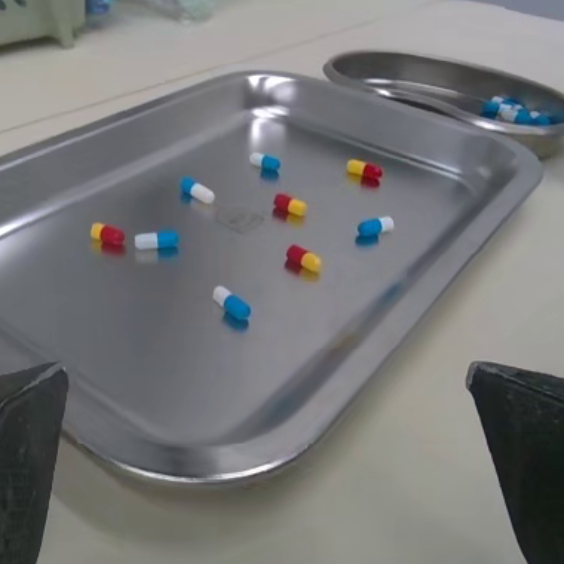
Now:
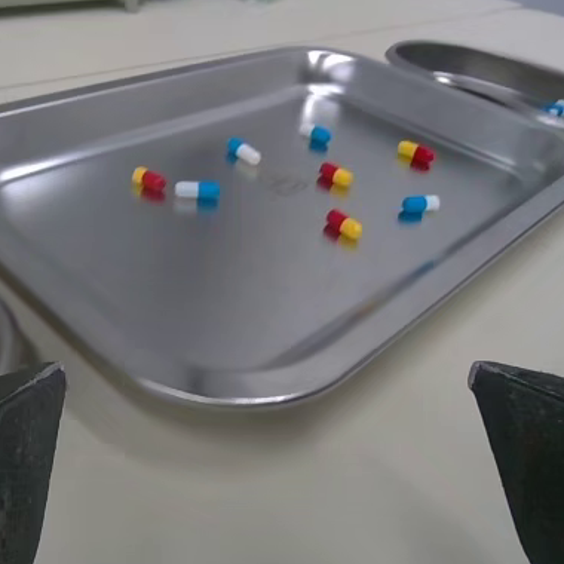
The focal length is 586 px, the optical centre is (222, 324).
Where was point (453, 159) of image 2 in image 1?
[401, 171]
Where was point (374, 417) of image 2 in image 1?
[356, 459]
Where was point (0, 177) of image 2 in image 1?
out of view
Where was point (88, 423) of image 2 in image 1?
[76, 509]
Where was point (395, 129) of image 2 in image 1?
[342, 146]
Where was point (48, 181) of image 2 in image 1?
[6, 249]
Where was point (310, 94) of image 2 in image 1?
[256, 118]
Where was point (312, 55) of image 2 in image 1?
[252, 79]
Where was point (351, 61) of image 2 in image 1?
[290, 81]
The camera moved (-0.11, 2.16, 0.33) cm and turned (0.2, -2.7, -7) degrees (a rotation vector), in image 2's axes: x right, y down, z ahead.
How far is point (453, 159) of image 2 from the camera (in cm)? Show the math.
Match in image 1: (401, 171)
Lens distortion: small
Corrected for the turn = (401, 171) rotated by (-0.2, 2.7, 7) degrees = (449, 196)
Parallax in y = 196 - 159 = 37 px
Pixels from centre = 196 - 324 = -128 px
Depth = (focal length * move down - pixels from centre * move ahead) / parallax = (586 * 2.16 - (-128) * 0.33) / 37 = (1265.76 - (-42.24)) / 37 = 1308 / 37 = 35.4 cm
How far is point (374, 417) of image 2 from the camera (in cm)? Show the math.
Match in image 1: (356, 459)
Lens distortion: small
Corrected for the turn = (356, 459) rotated by (-0.2, 2.7, 7) degrees = (368, 480)
Parallax in y = 480 - 417 = 63 px
Pixels from centre = 480 - 324 = 156 px
Depth = (focal length * move down - pixels from centre * move ahead) / parallax = (586 * 2.16 - 156 * 0.33) / 63 = (1265.76 - 51.48) / 63 = 1214.28 / 63 = 19.3 cm
